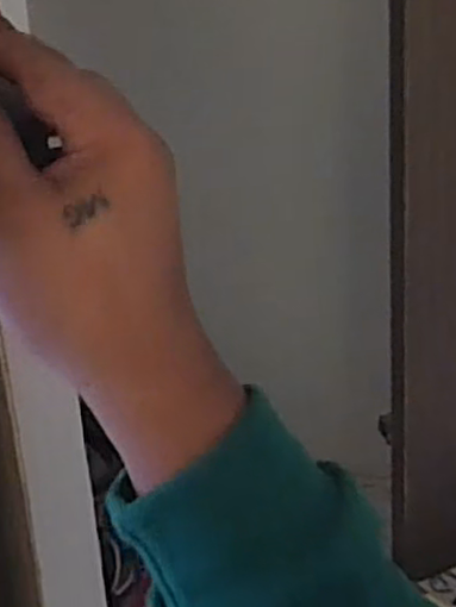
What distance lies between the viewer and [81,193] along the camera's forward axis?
25.6 cm

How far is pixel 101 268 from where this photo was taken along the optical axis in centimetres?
25.4

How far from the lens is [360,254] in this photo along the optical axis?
661 mm

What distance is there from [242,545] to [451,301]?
0.351 m

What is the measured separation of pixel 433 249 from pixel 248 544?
1.105 feet

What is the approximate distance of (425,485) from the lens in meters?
0.630

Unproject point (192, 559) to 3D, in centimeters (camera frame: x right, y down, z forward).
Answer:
(-1.1, 8.5, 27.8)

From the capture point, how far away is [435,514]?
0.643 meters

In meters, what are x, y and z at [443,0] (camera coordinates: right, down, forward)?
(0.142, -0.199, 0.483)

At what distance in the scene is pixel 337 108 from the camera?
62.5 cm

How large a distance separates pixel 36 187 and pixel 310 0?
42.6 centimetres

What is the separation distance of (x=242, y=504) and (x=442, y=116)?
0.340 meters

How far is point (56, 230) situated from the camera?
0.828 ft

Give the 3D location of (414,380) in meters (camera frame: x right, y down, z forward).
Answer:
(0.142, 0.057, 0.592)

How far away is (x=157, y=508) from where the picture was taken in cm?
27.7

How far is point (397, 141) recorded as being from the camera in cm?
52.8
